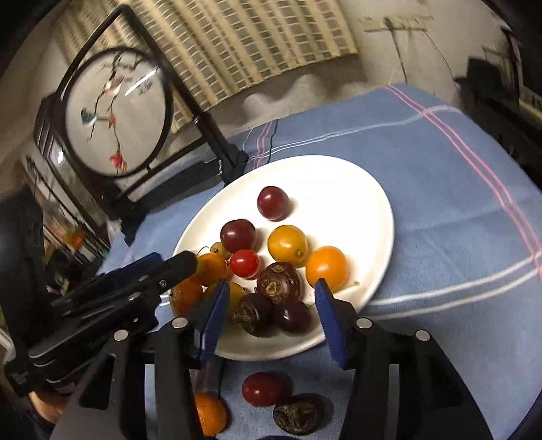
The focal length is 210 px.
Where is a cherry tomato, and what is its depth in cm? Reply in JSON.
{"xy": [245, 263], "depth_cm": 19.6}
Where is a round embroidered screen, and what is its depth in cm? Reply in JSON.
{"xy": [115, 112], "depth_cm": 27.3}
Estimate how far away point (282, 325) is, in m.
0.14
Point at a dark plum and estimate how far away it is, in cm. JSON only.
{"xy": [293, 316], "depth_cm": 13.8}
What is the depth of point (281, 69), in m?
0.69
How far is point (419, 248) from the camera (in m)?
0.15
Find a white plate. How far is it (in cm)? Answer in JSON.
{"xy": [339, 190], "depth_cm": 22.5}
